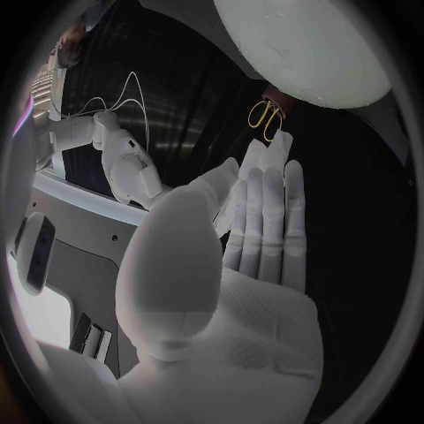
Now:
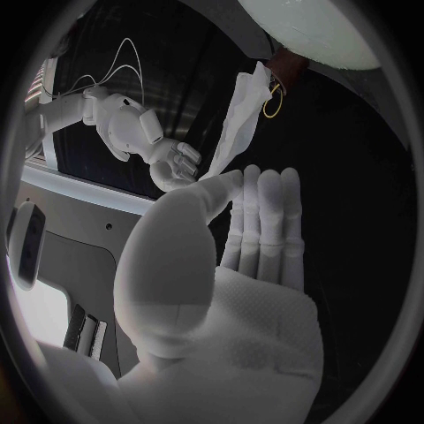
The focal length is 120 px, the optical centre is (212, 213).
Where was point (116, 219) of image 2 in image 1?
[121, 231]
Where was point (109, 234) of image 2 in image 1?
[115, 245]
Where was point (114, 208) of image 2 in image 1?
[121, 217]
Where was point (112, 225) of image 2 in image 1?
[118, 237]
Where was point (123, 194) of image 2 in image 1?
[130, 205]
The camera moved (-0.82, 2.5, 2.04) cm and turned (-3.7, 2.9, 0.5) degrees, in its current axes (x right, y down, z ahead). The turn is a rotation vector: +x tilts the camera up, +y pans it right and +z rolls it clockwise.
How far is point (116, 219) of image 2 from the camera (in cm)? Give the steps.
Match in image 1: (121, 231)
Lens distortion: too large to triangulate
Depth by eye ≈ 107.3 cm
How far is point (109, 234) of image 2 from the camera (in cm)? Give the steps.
Match in image 1: (115, 245)
Lens distortion: too large to triangulate
Depth by eye ≈ 96.9 cm
